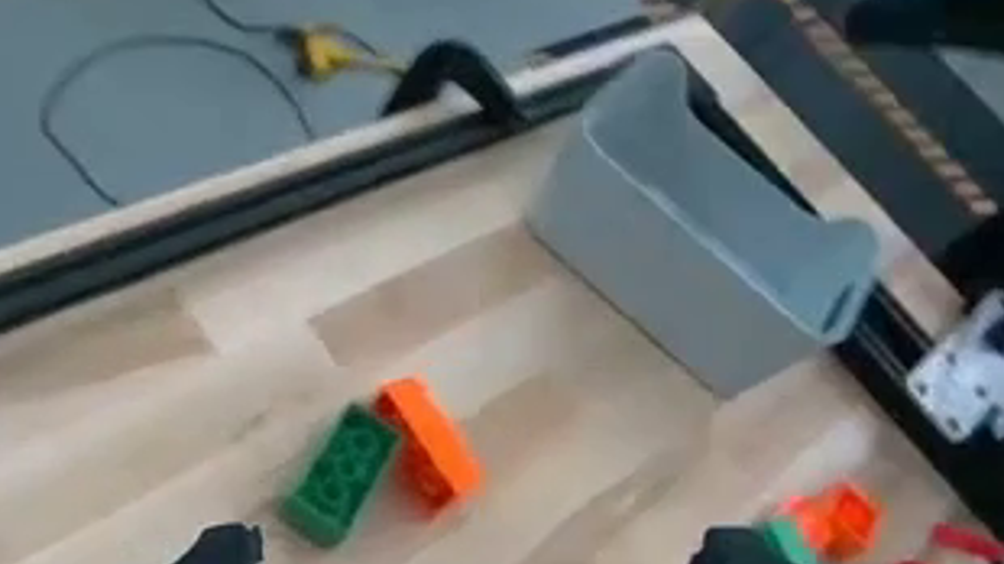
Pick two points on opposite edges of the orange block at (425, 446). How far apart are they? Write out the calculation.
Actual size ≈ 6.3 cm
Endpoints: (391, 385), (456, 501)
Apparent size = √((456 − 391)² + (501 − 385)²) = 133 px
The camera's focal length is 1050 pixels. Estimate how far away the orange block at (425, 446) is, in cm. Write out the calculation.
Depth = focal length × actual size ÷ apparent size = 1050 × 6.3 ÷ 133 = 49.7 cm
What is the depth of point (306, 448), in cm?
50.3
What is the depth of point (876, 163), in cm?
257.8
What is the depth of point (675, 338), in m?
0.632
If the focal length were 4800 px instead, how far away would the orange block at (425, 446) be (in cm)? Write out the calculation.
Depth = focal length × actual size ÷ apparent size = 4800 × 6.3 ÷ 133 = 227.4 cm
